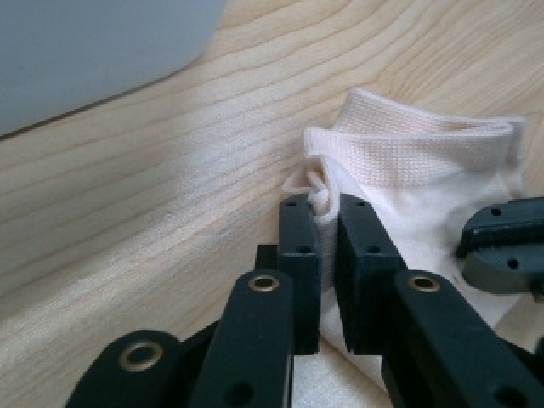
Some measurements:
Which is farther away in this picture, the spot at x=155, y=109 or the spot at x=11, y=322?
The spot at x=155, y=109.
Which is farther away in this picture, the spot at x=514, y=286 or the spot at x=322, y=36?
The spot at x=322, y=36.
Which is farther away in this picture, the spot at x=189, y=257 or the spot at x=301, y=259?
The spot at x=189, y=257.
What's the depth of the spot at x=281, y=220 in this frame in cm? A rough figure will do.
About 9 centimeters.
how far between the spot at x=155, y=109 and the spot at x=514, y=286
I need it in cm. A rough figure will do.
About 13 centimeters.
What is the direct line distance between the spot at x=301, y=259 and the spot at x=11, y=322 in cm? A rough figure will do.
About 7 centimeters.
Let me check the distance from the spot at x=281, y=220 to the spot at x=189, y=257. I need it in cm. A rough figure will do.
About 3 centimeters.
